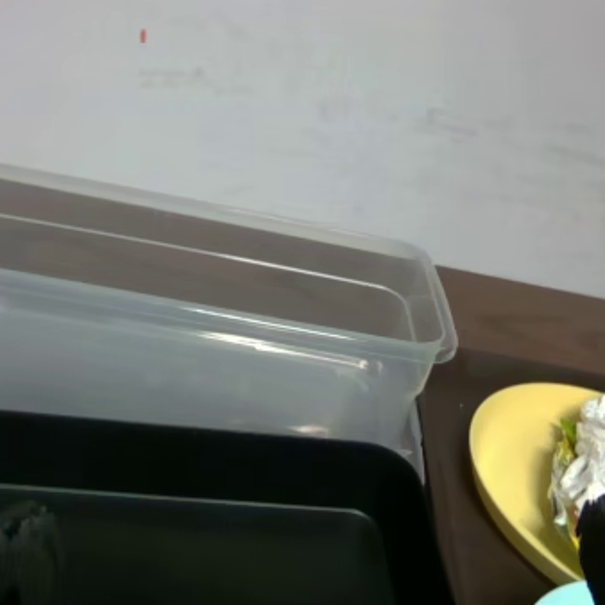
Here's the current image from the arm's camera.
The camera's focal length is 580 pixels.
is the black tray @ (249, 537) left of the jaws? Yes
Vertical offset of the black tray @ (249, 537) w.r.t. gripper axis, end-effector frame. 14.9 cm down
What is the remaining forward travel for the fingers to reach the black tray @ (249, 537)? 14.0 cm
